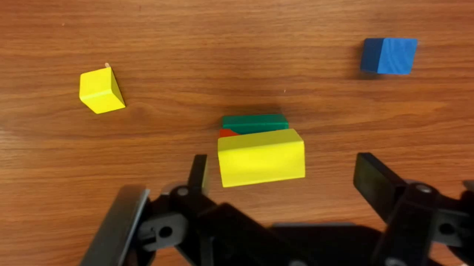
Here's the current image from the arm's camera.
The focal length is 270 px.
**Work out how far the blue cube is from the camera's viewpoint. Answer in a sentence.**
Looking through the camera, the blue cube is about 0.227 metres away.

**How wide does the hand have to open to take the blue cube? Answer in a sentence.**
The real-world width of the blue cube is close to 0.030 metres.

